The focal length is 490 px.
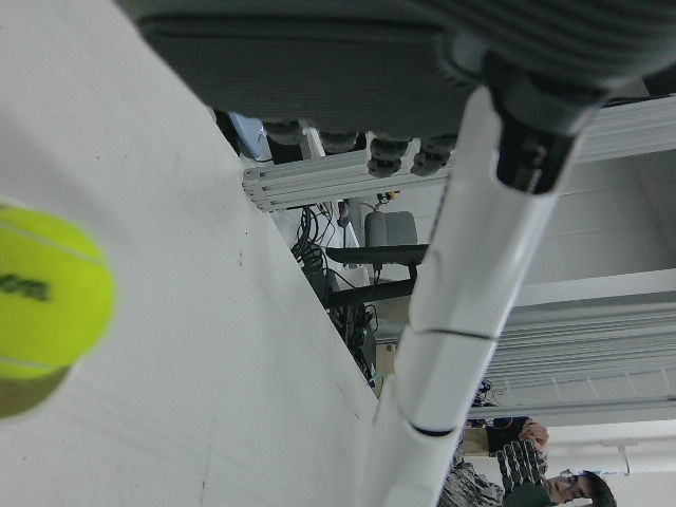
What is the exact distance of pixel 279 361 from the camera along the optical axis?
28.67 inches

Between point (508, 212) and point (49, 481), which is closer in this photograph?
point (508, 212)

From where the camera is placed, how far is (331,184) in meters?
0.665

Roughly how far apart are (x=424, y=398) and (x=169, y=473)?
0.379 meters

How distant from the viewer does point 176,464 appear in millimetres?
446

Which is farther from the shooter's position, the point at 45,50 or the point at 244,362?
the point at 244,362

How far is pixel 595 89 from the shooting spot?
0.077 metres

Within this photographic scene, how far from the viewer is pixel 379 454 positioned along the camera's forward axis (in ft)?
0.588

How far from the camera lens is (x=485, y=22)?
72 millimetres

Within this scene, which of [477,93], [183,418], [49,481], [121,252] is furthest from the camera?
[183,418]

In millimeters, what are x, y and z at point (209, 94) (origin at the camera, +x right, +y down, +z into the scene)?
(-27, -33, 101)

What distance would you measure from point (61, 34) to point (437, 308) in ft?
1.277

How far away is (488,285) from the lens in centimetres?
10.7

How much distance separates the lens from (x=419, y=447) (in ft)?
0.544

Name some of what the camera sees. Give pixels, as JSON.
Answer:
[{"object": "ball", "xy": [48, 290]}]

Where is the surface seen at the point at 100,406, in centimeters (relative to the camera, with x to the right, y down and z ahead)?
(-17.8, 11.5, 36.3)

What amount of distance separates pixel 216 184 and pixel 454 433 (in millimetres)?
492
